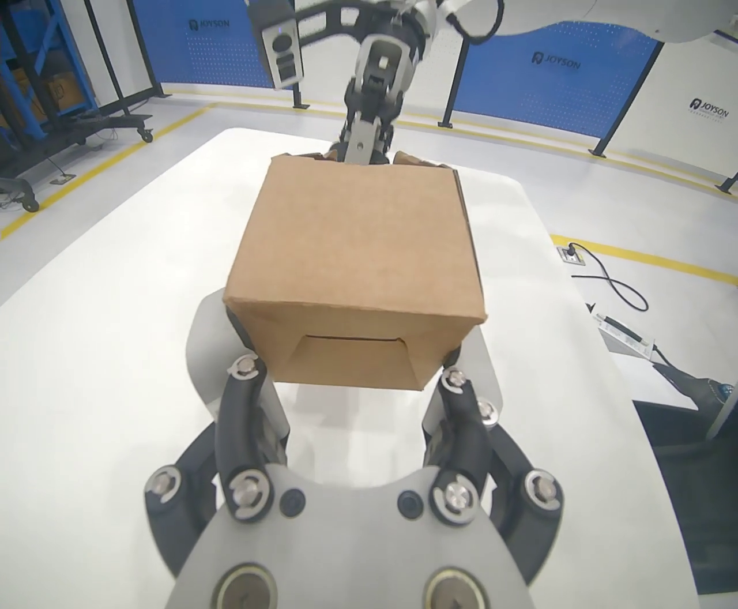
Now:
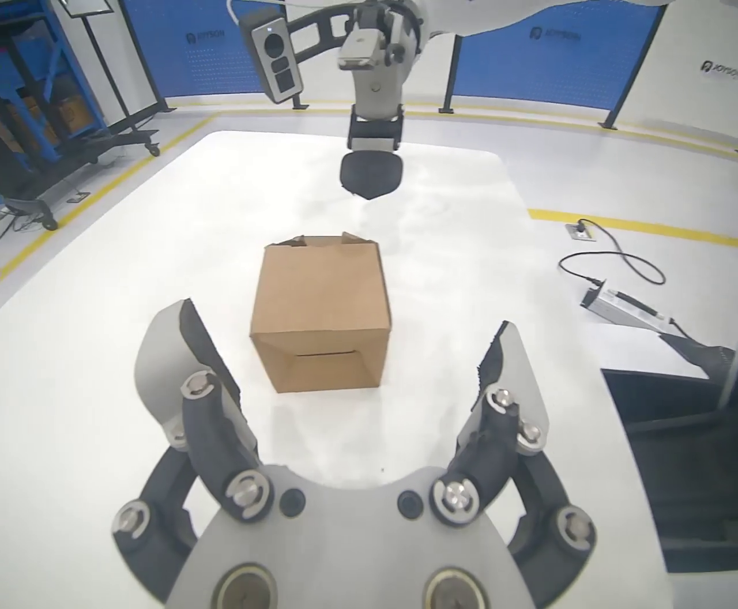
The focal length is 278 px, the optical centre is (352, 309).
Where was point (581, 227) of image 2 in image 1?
[571, 251]
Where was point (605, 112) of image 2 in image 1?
[596, 139]
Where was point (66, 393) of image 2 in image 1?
[83, 426]
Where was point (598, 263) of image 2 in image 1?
[587, 287]
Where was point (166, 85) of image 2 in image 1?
[163, 70]
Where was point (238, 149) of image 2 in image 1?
[258, 150]
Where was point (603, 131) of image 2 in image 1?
[593, 158]
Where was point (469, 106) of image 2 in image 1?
[467, 123]
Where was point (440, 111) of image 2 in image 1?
[439, 124]
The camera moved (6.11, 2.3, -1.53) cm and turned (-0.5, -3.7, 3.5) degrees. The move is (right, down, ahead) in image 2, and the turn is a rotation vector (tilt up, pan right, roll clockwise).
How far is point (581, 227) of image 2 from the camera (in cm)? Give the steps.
Match in image 1: (571, 251)
Lens distortion: too large to triangulate
Depth by eye ~ 135.8 cm
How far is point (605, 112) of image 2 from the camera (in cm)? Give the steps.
Match in image 1: (596, 139)
Lens distortion: too large to triangulate
Depth by eye ~ 228.7 cm
